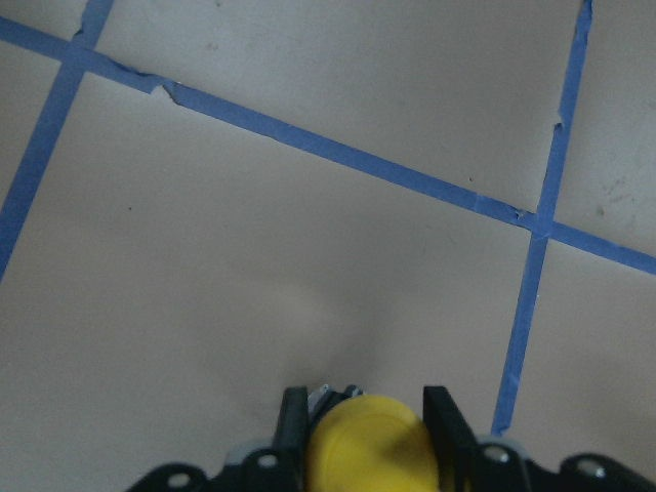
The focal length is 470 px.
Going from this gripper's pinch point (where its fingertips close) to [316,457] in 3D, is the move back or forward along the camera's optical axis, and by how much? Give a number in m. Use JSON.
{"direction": "back", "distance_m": 0.030}

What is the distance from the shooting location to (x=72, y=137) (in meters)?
0.206

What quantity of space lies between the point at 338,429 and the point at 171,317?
0.341ft

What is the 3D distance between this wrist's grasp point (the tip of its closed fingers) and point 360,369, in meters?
0.061

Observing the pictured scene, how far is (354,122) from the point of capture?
23.5 cm

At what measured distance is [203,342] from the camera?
0.208 m

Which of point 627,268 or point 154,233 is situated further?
point 627,268

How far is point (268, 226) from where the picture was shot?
0.220m

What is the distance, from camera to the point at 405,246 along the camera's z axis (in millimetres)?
234

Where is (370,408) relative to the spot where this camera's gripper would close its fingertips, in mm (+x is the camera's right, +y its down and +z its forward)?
(0, -11, -21)

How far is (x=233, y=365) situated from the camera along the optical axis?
20.9cm

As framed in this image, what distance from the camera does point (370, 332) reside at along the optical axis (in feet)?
0.736

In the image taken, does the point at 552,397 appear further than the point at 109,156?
Yes

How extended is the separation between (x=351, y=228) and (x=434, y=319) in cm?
6.1

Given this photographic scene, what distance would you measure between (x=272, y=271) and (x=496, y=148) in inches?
5.32

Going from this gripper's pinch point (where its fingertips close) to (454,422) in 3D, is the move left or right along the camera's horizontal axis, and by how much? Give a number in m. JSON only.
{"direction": "right", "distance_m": 0.023}

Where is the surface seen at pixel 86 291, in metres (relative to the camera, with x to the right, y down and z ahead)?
(-0.105, 0.021, 0.200)

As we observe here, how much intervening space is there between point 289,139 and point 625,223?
19.1 centimetres

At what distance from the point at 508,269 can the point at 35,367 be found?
0.221 meters

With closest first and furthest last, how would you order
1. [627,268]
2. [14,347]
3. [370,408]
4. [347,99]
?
[370,408]
[14,347]
[347,99]
[627,268]

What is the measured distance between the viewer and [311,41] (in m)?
0.236

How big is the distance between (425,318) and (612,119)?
0.531 feet

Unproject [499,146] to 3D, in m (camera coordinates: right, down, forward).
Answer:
(0.088, -0.052, 0.252)

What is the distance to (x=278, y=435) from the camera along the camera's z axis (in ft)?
0.419

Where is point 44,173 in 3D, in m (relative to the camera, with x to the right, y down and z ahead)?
(-0.124, -0.030, 0.202)

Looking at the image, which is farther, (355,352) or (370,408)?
(355,352)

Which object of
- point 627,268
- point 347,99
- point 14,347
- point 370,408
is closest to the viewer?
point 370,408
